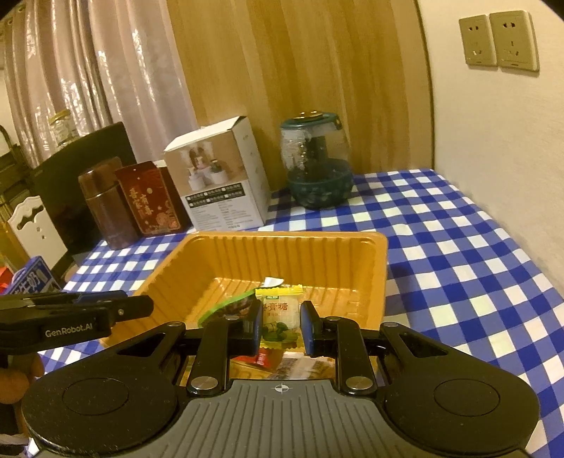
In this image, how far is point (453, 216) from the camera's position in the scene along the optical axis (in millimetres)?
371

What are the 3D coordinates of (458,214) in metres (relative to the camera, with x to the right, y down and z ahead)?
(0.299, -0.050, 0.371)

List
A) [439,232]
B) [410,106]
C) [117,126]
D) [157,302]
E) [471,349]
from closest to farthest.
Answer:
[471,349]
[157,302]
[439,232]
[410,106]
[117,126]

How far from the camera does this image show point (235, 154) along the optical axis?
39.6 cm

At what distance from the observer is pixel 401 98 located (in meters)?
0.452

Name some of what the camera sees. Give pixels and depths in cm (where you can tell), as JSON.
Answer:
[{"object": "yellow-and-green candy packet", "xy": [280, 317], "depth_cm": 13.6}, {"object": "dark chair", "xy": [81, 169]}, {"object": "tray", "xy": [282, 253], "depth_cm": 32.1}]

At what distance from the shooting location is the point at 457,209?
38.3 cm

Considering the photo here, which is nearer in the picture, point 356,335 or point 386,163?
point 356,335

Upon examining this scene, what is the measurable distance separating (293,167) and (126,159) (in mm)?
733

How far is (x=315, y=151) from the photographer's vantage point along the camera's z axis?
0.409 m

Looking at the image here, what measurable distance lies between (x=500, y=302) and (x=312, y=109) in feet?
1.530

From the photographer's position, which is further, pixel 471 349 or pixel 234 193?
pixel 234 193

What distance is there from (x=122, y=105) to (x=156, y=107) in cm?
24.3

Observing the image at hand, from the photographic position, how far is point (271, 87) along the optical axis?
1.486ft

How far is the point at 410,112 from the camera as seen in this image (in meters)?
0.467

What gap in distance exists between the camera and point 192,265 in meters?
0.357

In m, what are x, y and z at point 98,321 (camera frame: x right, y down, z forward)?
(-0.119, 0.050, 0.136)

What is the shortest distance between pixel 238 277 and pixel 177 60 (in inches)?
52.66
